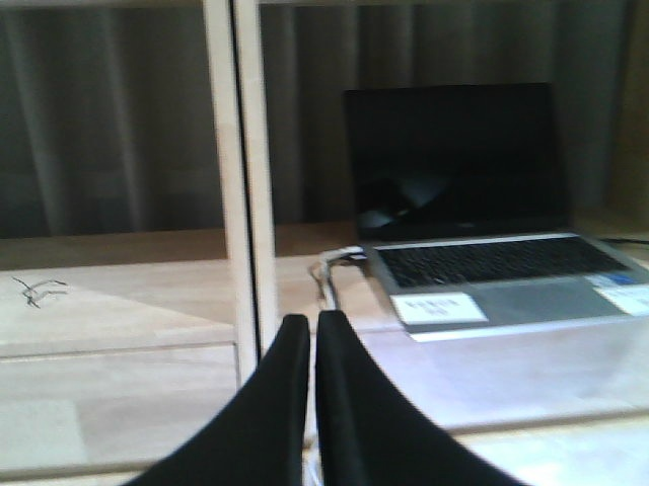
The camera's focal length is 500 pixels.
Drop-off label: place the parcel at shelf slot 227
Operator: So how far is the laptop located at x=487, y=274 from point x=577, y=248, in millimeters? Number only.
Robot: 151
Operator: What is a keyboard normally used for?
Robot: It is used for typing text and commands into a computer.
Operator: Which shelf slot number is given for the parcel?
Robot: The parcel goes at shelf slot 227.
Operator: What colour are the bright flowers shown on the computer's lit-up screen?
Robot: The screen is dark and shows no flowers.
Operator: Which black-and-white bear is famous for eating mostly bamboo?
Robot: The giant panda eats mostly bamboo.
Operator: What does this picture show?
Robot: An open laptop sits on a pale wooden surface beside a light upright post, with dark curtain-like material behind and dark gripper fingers in the foreground.
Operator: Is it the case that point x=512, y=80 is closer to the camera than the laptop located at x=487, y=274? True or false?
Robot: false
